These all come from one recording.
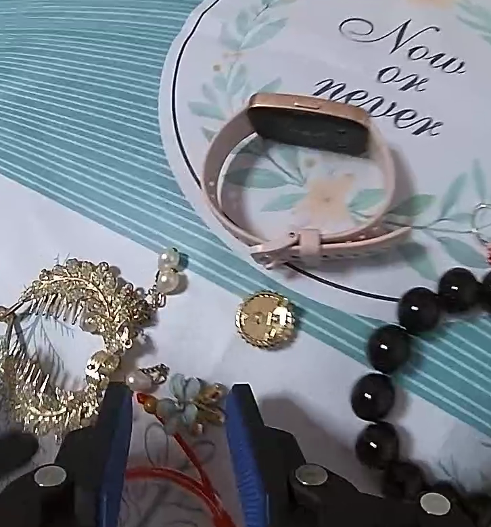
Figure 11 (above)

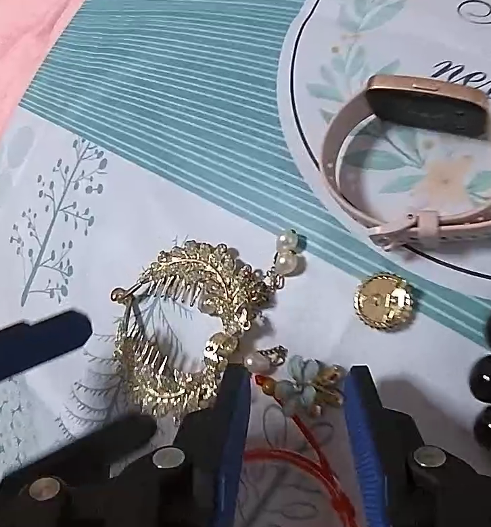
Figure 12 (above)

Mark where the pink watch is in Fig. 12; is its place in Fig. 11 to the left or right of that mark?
left
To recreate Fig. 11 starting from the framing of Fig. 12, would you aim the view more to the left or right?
right
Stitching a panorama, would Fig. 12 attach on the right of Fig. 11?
no
